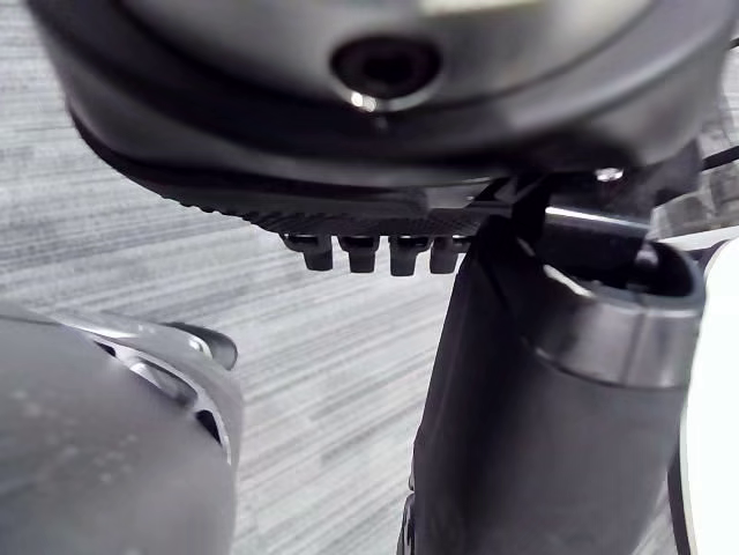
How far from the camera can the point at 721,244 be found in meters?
0.594

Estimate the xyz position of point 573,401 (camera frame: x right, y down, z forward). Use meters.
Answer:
(0.026, 0.015, 0.048)

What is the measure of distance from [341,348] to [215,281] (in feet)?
0.793

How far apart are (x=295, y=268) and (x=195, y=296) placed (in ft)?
0.518

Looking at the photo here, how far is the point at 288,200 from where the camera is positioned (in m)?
0.062

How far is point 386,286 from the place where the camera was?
68.1cm

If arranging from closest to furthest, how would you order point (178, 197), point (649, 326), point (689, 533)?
point (649, 326), point (178, 197), point (689, 533)

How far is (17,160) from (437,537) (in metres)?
0.657

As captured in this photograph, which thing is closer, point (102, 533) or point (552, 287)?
point (552, 287)

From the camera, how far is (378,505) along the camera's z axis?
682 mm

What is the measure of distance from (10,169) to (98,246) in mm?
139

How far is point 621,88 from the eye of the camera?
0.139ft

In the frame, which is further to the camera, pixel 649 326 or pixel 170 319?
pixel 170 319

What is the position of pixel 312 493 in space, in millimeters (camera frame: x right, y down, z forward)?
(-130, 352, 618)

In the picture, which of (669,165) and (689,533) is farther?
(689,533)

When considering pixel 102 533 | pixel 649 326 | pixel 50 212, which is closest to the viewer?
pixel 649 326

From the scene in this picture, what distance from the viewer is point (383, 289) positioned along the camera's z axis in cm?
68.0

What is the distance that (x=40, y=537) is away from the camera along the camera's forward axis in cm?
12.1

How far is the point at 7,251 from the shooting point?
43.4cm

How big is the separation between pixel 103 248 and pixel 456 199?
0.585 metres

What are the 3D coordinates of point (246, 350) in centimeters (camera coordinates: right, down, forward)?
(-22.6, 8.8, 56.0)

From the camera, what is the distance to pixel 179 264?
0.517m

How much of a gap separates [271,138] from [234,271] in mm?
549
